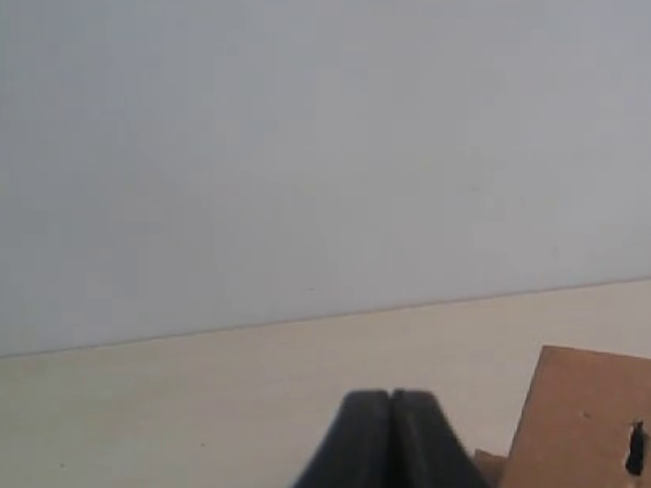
distance from camera to point (492, 243) - 78 centimeters
point (642, 27) distance to camera - 66 centimeters
viewer distance to point (473, 257) - 78 centimeters
point (621, 160) distance from point (642, 27) - 13 centimeters
